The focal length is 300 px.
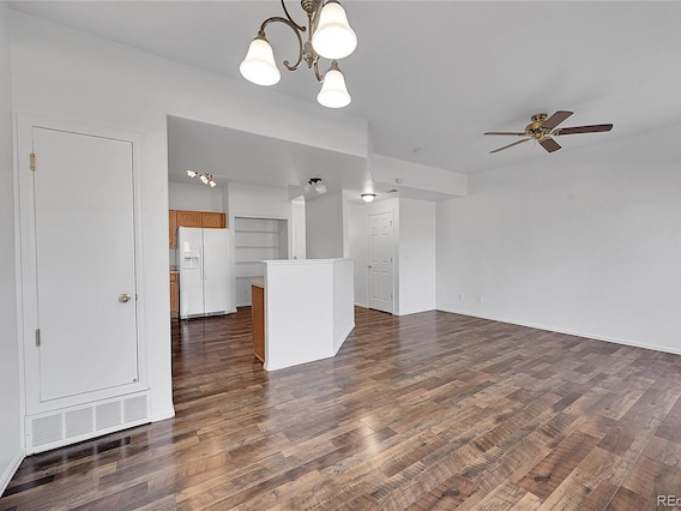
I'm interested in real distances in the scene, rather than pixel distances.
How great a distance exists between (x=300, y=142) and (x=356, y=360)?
2578mm

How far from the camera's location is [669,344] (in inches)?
147

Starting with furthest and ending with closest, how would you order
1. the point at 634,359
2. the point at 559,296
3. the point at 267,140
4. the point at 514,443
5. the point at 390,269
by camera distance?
the point at 390,269 > the point at 559,296 > the point at 634,359 > the point at 267,140 > the point at 514,443

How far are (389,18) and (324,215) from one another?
4132 mm

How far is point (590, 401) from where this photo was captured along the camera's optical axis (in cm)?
259

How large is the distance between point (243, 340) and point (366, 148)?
10.7 feet

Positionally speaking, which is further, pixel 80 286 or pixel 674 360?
pixel 674 360

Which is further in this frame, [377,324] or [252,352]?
[377,324]

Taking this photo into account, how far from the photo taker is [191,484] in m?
1.76

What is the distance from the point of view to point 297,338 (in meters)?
3.64

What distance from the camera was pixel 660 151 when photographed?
378cm

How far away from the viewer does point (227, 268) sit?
21.5ft

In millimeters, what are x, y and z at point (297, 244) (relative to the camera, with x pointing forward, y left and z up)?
(7804, 1073, 295)

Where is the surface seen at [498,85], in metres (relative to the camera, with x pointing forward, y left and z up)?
(2.82, -1.50, 1.61)

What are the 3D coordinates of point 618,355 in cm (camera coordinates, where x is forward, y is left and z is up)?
(370, -351, -126)

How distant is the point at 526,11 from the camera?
1.92m

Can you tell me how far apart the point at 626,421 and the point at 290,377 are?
9.56 ft

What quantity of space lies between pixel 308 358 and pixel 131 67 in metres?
3.21

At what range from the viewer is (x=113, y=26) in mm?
2132

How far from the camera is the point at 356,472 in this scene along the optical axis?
1.81m

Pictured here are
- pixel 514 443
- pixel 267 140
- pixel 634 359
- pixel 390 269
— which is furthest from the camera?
pixel 390 269

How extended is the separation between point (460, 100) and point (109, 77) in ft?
10.1
